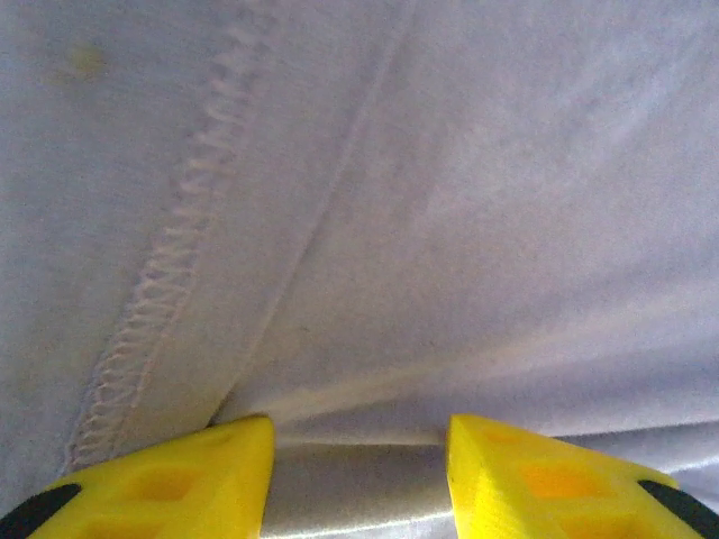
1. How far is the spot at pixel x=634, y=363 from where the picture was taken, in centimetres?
11.5
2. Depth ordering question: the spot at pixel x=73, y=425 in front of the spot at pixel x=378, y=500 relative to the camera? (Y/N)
Y
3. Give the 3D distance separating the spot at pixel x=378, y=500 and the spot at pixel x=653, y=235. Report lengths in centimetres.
8.2
